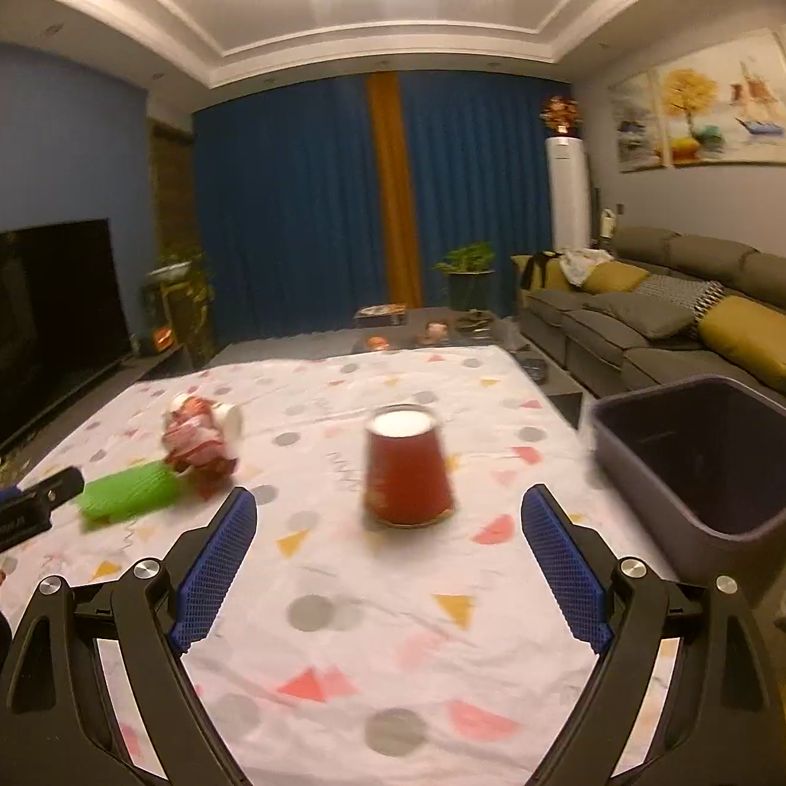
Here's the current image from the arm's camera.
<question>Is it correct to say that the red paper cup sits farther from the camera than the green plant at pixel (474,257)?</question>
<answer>no</answer>
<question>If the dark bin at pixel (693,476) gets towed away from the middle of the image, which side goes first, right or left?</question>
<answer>right</answer>
